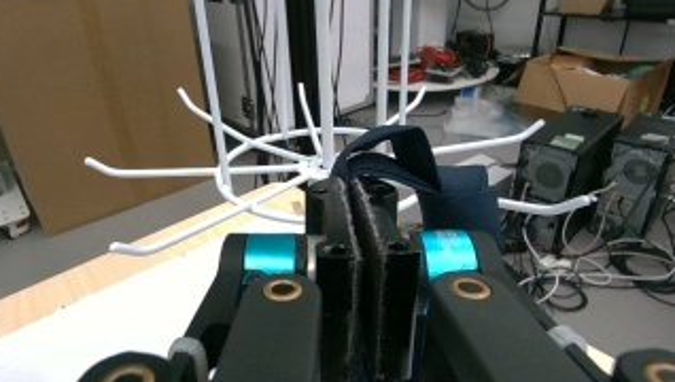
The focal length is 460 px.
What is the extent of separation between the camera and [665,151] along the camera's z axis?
1.415m

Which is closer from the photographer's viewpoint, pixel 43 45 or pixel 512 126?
pixel 43 45

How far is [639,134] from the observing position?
4.938 feet

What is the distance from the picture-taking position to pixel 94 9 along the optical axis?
156.4 centimetres

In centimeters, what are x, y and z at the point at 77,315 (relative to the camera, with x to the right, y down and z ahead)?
(-24.7, 11.8, 41.6)

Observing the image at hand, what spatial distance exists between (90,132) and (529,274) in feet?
5.309

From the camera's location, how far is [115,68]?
167.8 cm

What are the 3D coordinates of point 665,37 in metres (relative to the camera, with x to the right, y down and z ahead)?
(1.731, -0.815, 2.599)

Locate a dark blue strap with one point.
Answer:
[389,158]

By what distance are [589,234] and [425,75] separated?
1.542 m

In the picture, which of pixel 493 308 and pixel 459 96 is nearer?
pixel 493 308

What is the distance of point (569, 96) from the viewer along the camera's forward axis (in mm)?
2393

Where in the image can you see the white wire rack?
(296,153)

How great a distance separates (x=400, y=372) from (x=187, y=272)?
0.423 meters

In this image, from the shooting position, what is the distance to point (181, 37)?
5.976 ft

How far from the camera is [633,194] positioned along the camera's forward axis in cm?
150.1

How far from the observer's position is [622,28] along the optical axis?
277.1cm

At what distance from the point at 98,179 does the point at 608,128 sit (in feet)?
5.974

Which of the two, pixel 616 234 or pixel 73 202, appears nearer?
pixel 616 234
